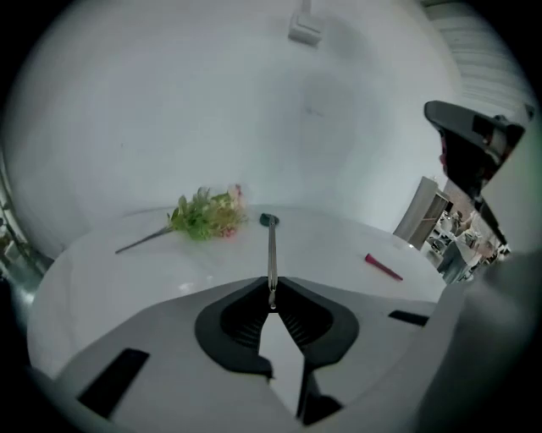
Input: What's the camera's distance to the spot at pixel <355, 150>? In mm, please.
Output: 376 millimeters
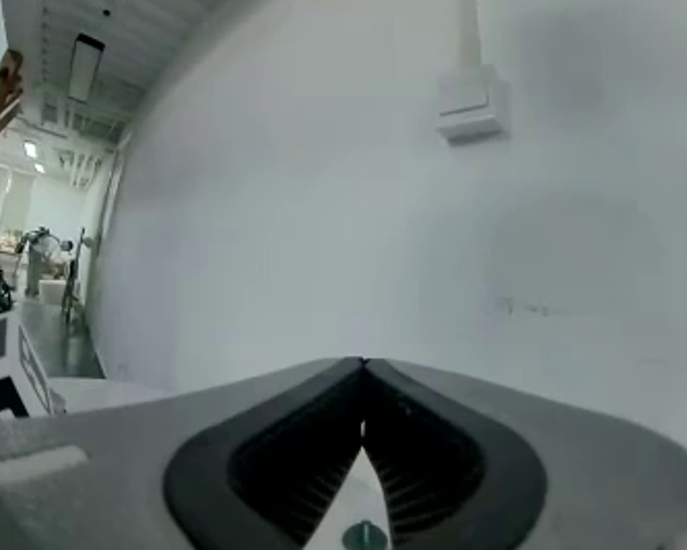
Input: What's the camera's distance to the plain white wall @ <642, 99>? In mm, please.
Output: 218 millimeters
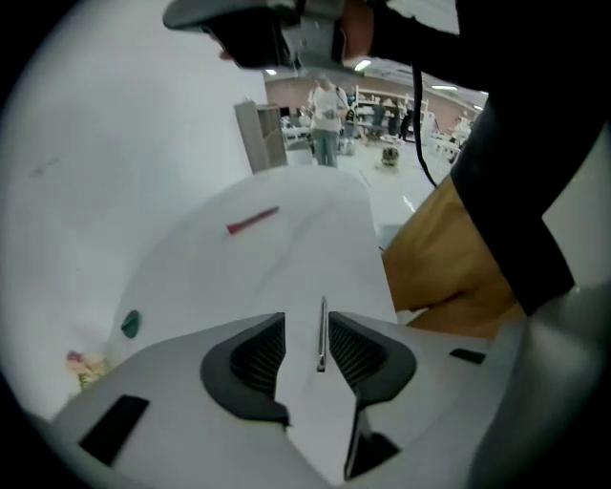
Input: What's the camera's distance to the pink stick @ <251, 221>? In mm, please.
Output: 286 millimeters
